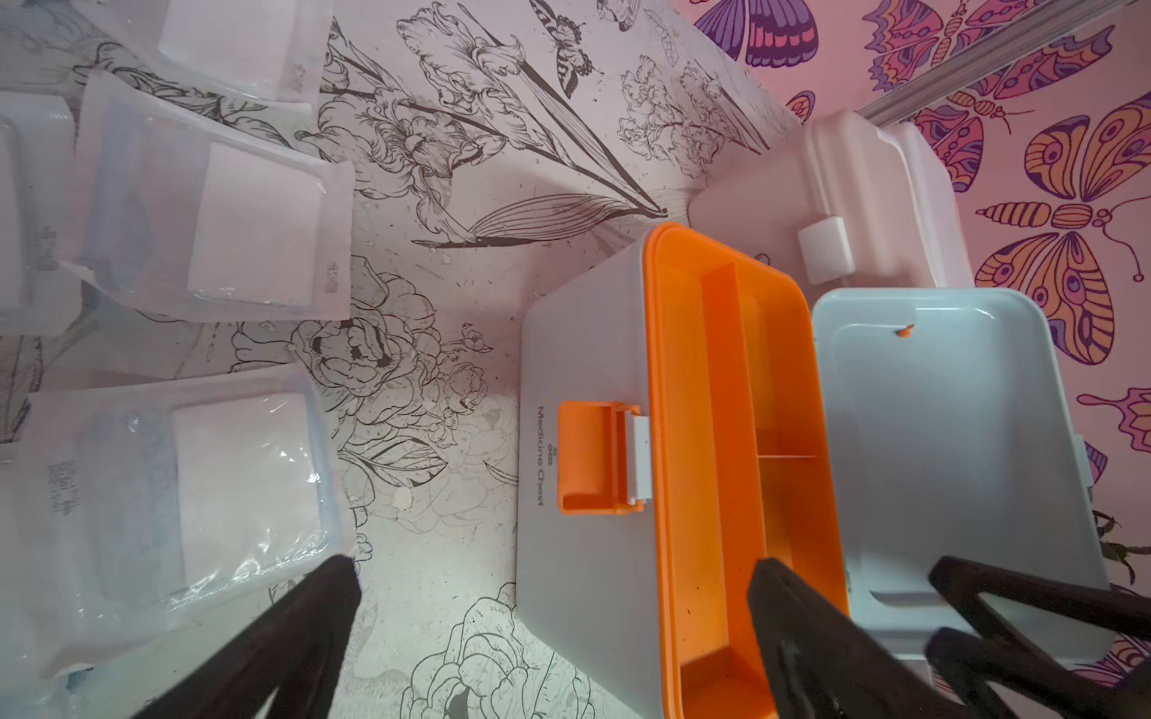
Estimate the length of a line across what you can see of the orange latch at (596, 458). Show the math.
True span ≈ 3.0 cm
Edge pixels: (558, 458), (627, 458)
Span in pixels = 627 - 558 = 69 px
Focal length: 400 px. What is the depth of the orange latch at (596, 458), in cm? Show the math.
Distance = focal length × true span / span in pixels = 400 × 3.0 / 69 = 17.4 cm
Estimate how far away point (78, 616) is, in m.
0.155
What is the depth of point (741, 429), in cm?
22.3
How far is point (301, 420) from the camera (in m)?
0.204
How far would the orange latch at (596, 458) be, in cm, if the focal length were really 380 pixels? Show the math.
Distance = focal length × true span / span in pixels = 380 × 3.0 / 69 = 16.5 cm
